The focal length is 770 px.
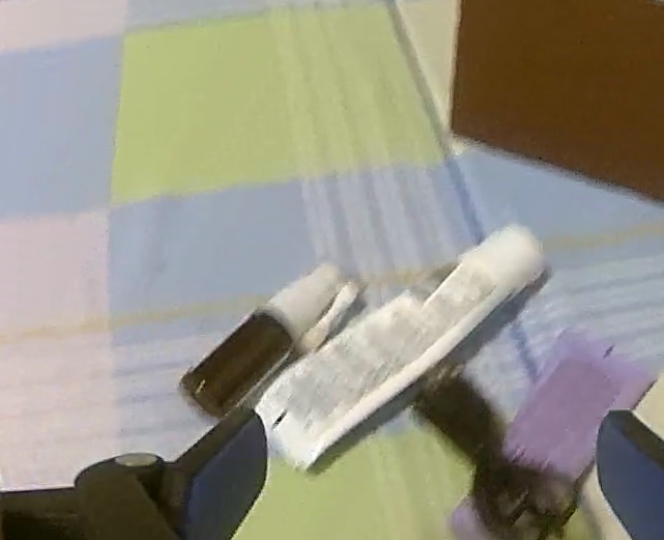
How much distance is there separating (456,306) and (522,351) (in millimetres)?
38

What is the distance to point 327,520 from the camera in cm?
28.2

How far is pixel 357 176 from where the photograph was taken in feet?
1.277

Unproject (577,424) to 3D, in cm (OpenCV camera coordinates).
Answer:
(9.3, 6.0, 28.3)

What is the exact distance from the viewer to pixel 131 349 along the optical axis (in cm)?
32.9

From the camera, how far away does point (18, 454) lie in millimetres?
298

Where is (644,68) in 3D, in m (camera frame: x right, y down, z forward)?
(0.135, -0.088, 0.311)

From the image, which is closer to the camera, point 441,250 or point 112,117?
point 441,250

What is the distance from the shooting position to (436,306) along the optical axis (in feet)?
1.049

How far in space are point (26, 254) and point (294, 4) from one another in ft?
0.778

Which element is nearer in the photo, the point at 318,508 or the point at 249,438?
the point at 249,438

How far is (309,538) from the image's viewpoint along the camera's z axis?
27.7 centimetres

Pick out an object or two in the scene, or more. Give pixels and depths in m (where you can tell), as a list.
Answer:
- white tube (403, 347): 0.314 m
- black cable (507, 482)
- small dark bottle (248, 363): 0.303 m
- flat purple pack (574, 399): 0.292 m

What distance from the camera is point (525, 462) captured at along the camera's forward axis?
0.846 ft

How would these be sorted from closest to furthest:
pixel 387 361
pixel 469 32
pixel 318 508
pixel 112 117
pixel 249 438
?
pixel 249 438
pixel 318 508
pixel 387 361
pixel 469 32
pixel 112 117

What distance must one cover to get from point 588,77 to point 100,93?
10.69 inches

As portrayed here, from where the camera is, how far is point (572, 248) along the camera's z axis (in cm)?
35.5

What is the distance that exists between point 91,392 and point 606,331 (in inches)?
8.86
